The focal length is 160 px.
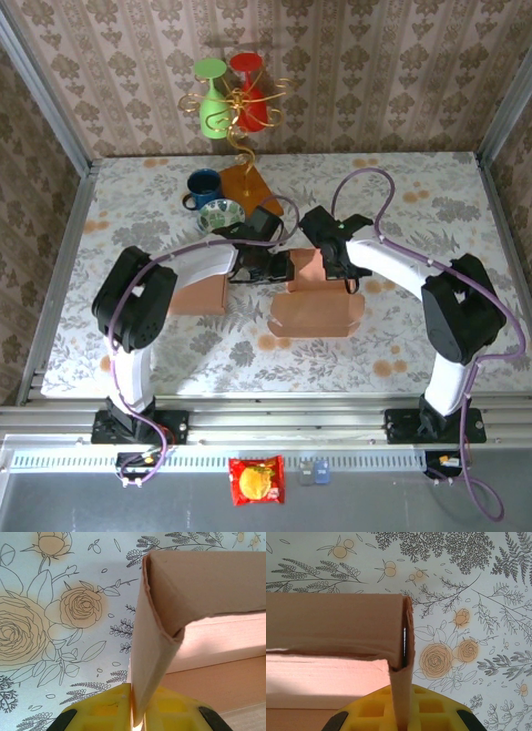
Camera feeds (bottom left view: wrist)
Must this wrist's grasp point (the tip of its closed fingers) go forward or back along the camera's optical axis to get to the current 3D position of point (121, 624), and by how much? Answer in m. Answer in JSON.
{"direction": "forward", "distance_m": 0.025}

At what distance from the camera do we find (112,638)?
11.7 cm

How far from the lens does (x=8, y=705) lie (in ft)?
0.306

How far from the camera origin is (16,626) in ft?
0.289

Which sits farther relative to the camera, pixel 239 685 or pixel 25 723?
pixel 239 685

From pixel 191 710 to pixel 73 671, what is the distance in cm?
7.7

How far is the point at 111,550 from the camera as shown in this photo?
10.5 centimetres

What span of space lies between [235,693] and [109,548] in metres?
0.151

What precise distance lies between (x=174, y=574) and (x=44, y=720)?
117 mm

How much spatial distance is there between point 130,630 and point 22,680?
0.246ft

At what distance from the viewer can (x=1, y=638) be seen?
86 millimetres

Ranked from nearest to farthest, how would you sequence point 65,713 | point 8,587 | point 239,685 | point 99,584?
point 65,713 < point 8,587 < point 99,584 < point 239,685

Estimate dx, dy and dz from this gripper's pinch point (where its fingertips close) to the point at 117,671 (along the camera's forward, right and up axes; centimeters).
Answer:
(3.1, -1.5, 0.3)

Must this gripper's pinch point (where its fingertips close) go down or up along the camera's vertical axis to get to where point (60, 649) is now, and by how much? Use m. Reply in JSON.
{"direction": "up", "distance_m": 0.023}

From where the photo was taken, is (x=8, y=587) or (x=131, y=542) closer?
(x=8, y=587)

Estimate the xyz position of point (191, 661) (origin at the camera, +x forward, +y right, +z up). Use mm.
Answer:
(135, 47, -25)

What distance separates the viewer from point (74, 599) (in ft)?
0.329

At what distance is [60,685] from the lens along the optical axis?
0.106 metres

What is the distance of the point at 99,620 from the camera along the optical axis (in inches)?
4.34

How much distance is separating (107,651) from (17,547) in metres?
0.079

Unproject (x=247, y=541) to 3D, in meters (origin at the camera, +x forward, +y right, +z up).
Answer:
(0.174, 0.123, 0.098)

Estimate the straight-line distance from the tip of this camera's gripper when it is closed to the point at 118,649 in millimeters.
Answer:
38

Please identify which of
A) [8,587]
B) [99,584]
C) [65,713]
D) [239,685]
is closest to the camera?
[65,713]

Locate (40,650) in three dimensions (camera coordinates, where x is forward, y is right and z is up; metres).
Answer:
(0.096, -0.056, -0.011)

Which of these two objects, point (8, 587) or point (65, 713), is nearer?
point (65, 713)

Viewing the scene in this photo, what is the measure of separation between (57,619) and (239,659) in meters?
0.163

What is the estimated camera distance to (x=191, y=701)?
6.9 cm
